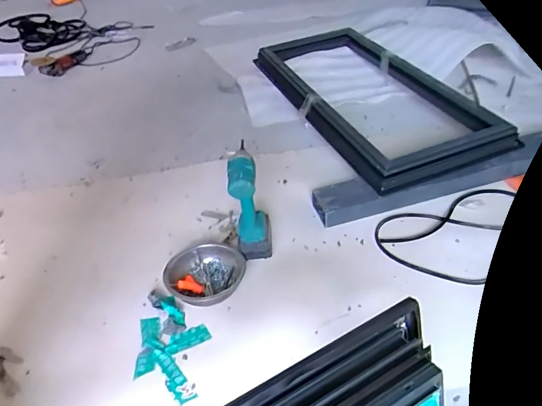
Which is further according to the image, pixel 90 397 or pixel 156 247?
pixel 156 247

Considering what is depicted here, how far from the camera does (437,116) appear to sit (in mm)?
1401

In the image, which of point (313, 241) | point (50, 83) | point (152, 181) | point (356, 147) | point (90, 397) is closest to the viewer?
point (90, 397)

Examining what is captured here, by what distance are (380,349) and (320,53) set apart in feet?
5.172

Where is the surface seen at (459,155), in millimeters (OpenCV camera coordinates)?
(503, -128, 1109)

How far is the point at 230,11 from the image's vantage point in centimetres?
255.4

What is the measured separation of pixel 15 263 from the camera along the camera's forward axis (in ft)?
3.552

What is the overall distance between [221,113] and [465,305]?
1.123 metres

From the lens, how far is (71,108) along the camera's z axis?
5.944ft

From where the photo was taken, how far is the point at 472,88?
5.153 feet

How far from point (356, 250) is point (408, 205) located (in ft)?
0.687

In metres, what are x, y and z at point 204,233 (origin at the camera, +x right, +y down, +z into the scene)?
(-0.176, 0.081, 1.104)

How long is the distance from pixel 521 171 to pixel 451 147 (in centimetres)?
21.2

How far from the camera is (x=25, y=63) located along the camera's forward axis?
1993mm

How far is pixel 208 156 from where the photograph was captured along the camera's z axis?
1388mm

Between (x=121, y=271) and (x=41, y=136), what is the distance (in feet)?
3.061

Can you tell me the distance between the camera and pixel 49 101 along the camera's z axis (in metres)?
1.860

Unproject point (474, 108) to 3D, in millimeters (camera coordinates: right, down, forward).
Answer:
(627, -290, 1281)

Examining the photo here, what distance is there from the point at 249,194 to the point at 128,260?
42.0 cm

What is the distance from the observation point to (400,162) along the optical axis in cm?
108.1

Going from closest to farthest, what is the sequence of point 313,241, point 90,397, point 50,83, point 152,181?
point 90,397, point 313,241, point 152,181, point 50,83

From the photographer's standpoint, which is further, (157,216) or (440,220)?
(157,216)

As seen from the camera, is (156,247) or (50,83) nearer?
(156,247)
